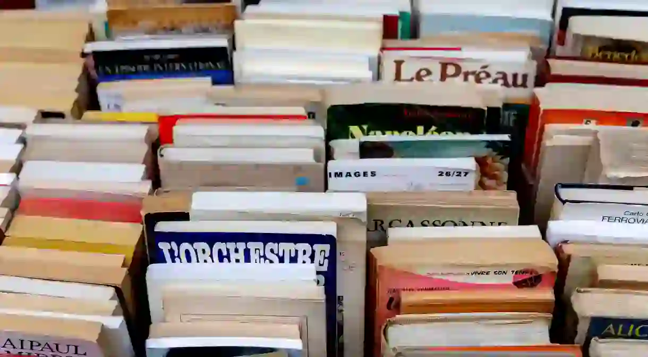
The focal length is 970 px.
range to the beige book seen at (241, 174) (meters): 0.700
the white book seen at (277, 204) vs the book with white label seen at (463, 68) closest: white book
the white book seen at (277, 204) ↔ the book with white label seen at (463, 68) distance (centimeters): 20.8
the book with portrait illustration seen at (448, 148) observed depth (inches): 28.0
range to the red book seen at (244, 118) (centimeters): 73.3
